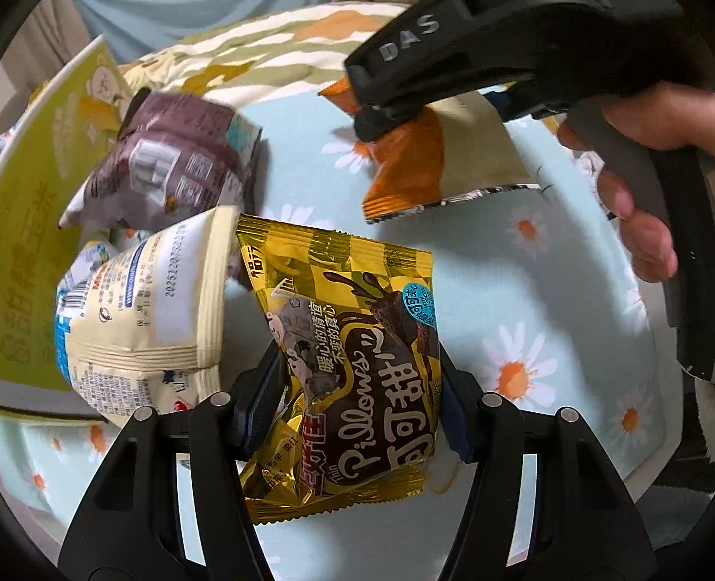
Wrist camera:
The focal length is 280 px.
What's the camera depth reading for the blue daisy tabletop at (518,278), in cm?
15 centimeters
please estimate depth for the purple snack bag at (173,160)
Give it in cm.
9 centimeters
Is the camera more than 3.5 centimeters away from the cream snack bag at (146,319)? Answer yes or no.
yes
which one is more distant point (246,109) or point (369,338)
point (246,109)
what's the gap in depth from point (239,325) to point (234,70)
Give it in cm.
34 centimeters
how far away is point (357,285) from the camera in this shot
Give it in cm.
9 centimeters
